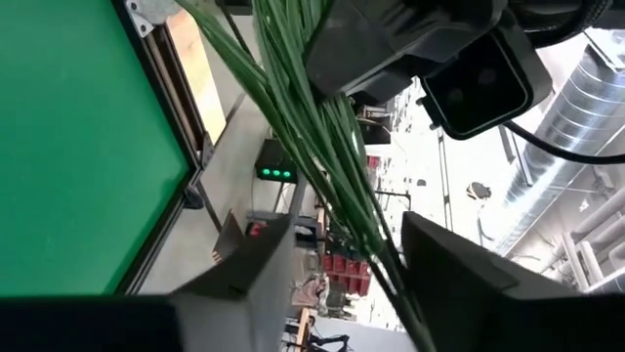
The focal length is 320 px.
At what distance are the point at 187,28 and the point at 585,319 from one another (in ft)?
2.21

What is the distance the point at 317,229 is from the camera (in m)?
3.94

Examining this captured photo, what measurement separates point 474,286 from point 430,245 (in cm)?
1.8

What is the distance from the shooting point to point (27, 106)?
33.1cm

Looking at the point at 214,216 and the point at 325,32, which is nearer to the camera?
the point at 325,32

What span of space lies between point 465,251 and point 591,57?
3.21 m

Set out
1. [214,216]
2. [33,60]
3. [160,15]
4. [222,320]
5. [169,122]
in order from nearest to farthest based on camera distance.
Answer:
[222,320], [33,60], [160,15], [169,122], [214,216]

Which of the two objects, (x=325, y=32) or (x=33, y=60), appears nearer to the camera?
(x=325, y=32)

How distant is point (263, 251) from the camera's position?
7.3cm

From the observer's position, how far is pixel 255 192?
160.85 inches

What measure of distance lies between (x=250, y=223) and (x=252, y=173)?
65.2 centimetres

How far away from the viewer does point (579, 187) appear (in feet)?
11.32

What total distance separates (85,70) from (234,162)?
9.899 feet

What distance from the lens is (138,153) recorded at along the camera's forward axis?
505 mm

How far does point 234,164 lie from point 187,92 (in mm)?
2845

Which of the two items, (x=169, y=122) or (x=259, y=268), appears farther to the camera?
(x=169, y=122)

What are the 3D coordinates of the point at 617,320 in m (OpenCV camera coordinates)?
(0.036, 0.017, 0.037)

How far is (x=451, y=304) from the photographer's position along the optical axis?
0.07m

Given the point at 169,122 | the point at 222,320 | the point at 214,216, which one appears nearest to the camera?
the point at 222,320

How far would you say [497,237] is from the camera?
13.015ft

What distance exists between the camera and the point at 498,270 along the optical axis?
6.4cm

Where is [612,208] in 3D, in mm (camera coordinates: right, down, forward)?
(2869, 335, 2953)

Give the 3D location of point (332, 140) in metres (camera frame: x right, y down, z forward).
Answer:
(0.007, -0.011, 0.104)
